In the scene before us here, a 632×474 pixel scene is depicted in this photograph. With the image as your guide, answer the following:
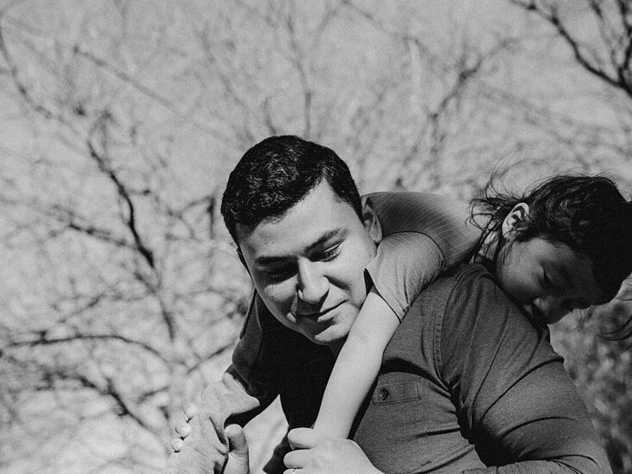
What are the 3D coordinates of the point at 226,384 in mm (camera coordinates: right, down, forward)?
(-160, 265, 1480)

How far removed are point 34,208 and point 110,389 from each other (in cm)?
196

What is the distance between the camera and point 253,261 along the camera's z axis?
1290 millimetres

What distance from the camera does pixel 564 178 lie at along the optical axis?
1.43 m

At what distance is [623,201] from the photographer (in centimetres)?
137

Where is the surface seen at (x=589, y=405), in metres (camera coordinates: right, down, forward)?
(4.64, 2.86, 13.51)

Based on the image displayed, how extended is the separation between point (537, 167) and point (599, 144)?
22.6 ft

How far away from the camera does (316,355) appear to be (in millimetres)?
1431

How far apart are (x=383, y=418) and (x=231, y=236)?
401mm

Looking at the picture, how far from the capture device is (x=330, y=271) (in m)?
1.26

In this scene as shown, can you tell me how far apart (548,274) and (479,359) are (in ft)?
0.94

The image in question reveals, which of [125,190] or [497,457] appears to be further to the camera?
[125,190]

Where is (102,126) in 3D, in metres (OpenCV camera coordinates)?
(-2.14, -1.11, 8.54)

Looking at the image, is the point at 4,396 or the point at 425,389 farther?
the point at 4,396

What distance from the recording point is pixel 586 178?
1.42 m

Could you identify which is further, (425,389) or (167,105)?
(167,105)

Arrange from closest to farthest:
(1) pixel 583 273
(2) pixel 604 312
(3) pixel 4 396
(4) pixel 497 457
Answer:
(4) pixel 497 457
(1) pixel 583 273
(2) pixel 604 312
(3) pixel 4 396

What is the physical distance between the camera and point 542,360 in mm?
1111

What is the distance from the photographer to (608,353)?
14378 millimetres

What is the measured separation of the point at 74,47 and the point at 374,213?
768 centimetres

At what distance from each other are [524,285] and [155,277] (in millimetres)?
7565

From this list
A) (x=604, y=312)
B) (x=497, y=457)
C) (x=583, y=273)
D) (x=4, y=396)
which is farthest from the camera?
(x=4, y=396)

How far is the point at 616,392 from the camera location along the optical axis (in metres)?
14.4
